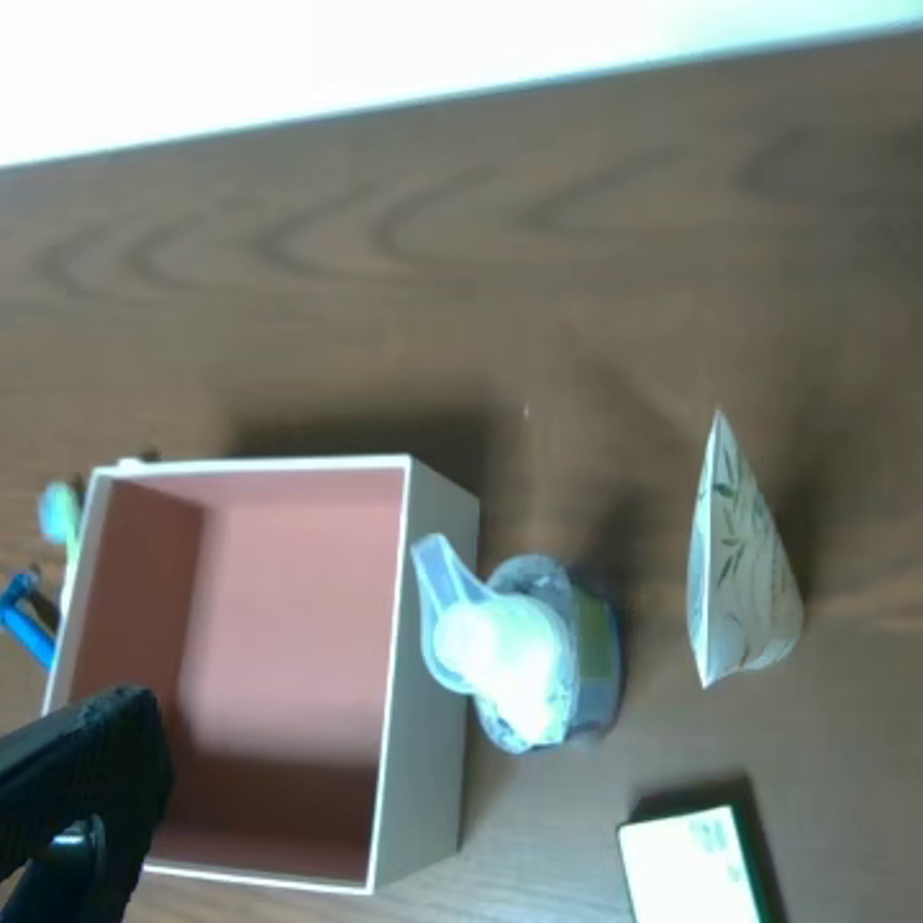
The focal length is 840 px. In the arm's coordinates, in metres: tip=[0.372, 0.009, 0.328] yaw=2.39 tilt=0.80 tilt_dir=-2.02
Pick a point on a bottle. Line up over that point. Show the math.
Bottle: at (521, 631)
Spot straight below the gripper: (758, 743)
Error right in the picture ≈ -0.075 m
Error up in the picture ≈ 0.041 m
Picture right, in the arm's axes = (cos(yaw), sin(yaw)) = (cos(2.39), sin(2.39)) = (-0.731, 0.683)
Picture up, in the arm's axes = (-sin(yaw), cos(yaw)) = (-0.683, -0.731)
Move = error right × picture right + error up × picture up = -0.075 × (-0.731, 0.683) + 0.041 × (-0.683, -0.731) = (0.027, -0.081) m
New position = tip + move = (0.372, 0.009) + (0.027, -0.081) = (0.399, -0.072) m
Length of the move = √(0.027² + (-0.081)²) = 0.085 m
Lined up before moving (within 0.02 m)? 0.085 ≥ 0.02, so no
